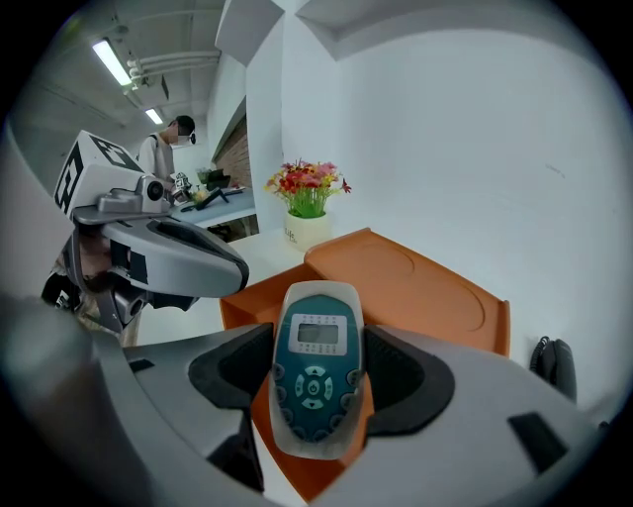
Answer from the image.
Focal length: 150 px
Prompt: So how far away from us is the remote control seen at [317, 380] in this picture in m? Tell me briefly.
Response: 0.064 m, roughly.

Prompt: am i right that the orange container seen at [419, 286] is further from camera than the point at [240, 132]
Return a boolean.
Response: false

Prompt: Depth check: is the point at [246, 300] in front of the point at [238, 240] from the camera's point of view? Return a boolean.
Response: true

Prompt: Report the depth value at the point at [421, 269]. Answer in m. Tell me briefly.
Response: The depth is 0.176 m.

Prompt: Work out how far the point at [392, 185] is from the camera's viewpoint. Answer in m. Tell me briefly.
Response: Approximately 0.352 m.

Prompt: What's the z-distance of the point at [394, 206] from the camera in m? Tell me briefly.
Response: That's 0.369 m.

